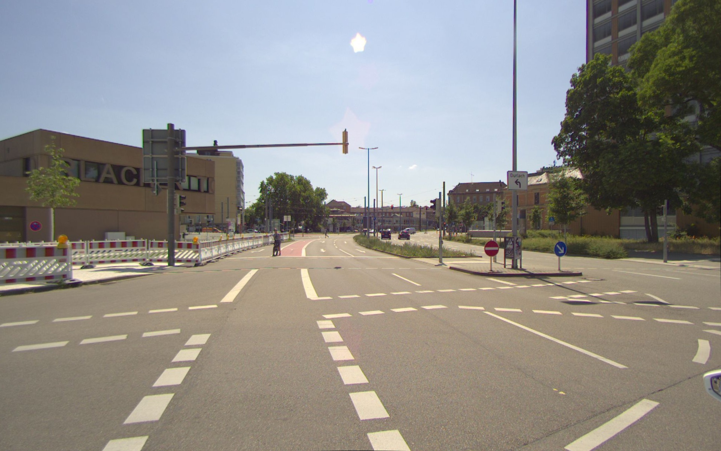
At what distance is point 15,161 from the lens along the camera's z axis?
24360mm

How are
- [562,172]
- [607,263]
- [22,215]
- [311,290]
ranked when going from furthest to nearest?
[562,172] → [22,215] → [607,263] → [311,290]

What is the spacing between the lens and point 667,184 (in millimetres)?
27284

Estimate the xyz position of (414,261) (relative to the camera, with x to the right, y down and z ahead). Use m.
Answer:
(2.44, 1.53, 17.55)

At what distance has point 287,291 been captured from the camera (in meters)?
8.78

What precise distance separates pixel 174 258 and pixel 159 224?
14.9m

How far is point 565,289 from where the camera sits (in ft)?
32.6

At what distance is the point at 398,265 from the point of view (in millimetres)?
15654

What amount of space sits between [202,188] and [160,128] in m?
17.1

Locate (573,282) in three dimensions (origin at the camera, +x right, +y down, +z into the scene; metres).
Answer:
(6.47, 1.58, 11.37)

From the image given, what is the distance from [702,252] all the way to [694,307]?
2146cm

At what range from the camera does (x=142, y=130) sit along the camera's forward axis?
16.9 metres

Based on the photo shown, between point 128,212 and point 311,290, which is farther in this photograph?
point 128,212

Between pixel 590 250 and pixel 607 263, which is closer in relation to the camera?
pixel 607 263

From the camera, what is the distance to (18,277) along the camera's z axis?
9.67 metres

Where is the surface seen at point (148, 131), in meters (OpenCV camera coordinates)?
(-9.82, -4.26, 16.94)

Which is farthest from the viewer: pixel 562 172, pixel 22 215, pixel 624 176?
pixel 562 172

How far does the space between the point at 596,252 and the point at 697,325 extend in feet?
72.6

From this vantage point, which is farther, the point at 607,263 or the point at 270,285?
the point at 607,263

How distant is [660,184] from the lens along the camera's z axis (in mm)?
27479

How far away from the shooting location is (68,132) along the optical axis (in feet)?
79.6

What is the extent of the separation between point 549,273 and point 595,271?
2.12 meters

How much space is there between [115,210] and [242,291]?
23752 mm
